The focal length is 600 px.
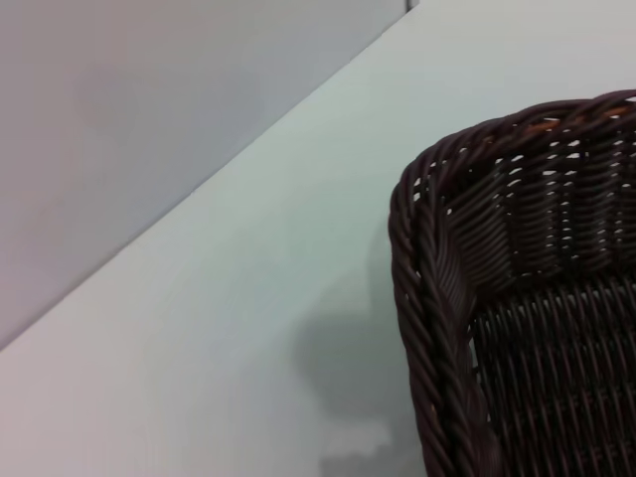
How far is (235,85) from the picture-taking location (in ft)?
1.286

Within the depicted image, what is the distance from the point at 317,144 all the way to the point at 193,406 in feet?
0.638

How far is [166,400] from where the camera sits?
0.371 metres

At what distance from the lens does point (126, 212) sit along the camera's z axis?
0.401 metres

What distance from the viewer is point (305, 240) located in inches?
15.56

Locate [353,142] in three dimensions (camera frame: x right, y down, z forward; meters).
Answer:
(0.029, -0.069, 0.420)

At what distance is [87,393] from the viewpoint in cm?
38.7

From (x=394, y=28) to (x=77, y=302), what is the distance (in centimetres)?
30.4

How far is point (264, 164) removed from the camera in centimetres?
43.2

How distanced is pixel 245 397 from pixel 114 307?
11.7 cm

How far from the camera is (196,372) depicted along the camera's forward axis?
0.375m

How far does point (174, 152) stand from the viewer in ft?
1.294

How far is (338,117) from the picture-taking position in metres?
0.433

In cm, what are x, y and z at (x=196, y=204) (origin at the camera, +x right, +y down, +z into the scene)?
(-8.2, -2.6, 43.1)

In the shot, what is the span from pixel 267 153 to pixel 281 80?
0.051 metres

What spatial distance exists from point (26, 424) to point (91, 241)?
121mm

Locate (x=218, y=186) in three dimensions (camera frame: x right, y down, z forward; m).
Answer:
(-0.067, -0.039, 0.433)

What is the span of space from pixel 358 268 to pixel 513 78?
0.551 feet
